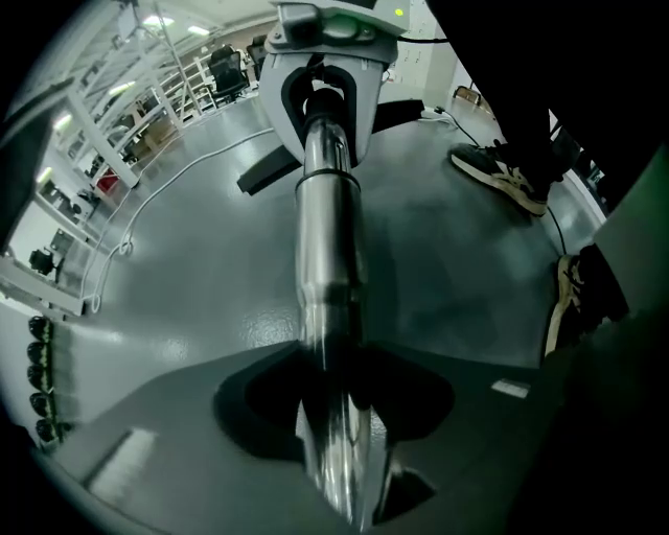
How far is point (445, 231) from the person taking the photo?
0.216 m

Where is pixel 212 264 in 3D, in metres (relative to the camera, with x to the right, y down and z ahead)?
(-0.184, 0.002, 0.208)

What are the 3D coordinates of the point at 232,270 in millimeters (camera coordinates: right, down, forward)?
(-143, 9, 203)

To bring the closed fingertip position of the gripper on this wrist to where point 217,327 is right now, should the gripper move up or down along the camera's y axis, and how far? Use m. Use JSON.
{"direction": "down", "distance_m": 0.029}

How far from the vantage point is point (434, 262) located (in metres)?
0.194

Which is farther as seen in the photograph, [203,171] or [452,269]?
[203,171]

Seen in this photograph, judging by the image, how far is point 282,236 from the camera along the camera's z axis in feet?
0.724

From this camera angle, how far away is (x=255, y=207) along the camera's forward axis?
0.825 ft

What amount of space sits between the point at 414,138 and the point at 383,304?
1.577ft

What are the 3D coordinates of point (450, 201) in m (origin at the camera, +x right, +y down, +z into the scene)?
(0.219, -0.117, 0.245)

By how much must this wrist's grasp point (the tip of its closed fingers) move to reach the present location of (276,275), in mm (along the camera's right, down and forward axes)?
(-81, -38, 86)

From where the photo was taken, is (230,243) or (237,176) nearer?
(230,243)

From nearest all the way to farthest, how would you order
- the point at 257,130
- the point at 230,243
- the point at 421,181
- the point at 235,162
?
the point at 230,243
the point at 421,181
the point at 235,162
the point at 257,130

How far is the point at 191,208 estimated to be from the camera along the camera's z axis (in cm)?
27.0

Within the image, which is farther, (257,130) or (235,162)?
(257,130)

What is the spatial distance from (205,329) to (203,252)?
128 mm

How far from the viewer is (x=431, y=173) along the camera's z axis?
280 millimetres

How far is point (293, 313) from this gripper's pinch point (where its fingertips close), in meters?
0.084

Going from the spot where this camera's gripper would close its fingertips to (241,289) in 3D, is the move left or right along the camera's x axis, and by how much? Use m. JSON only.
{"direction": "left", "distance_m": 0.127}

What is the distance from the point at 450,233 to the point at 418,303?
0.436ft

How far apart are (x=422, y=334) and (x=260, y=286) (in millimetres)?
205

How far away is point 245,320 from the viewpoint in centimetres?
17.3

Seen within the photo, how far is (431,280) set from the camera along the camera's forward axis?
18.4 cm

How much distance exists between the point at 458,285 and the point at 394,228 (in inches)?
4.75

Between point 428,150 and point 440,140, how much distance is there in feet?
0.422

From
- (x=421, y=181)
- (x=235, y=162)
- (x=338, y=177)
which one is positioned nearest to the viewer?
(x=338, y=177)

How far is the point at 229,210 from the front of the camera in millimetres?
254
